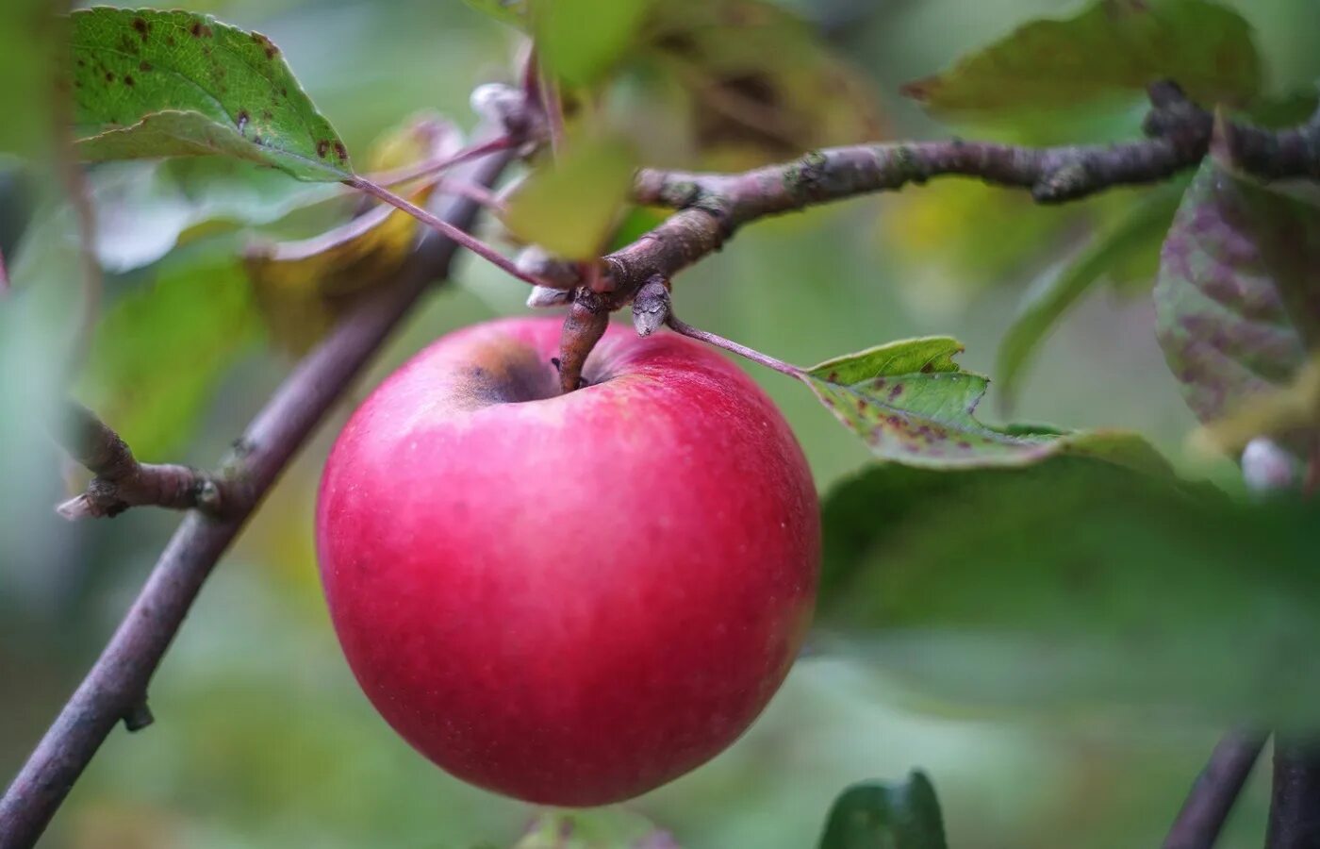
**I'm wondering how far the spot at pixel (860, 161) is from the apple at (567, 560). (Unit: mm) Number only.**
100

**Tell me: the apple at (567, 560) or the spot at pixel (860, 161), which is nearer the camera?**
apple at (567, 560)

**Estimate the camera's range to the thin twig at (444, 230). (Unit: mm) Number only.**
247

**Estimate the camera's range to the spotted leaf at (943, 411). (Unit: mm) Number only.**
238

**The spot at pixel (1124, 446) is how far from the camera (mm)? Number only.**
217

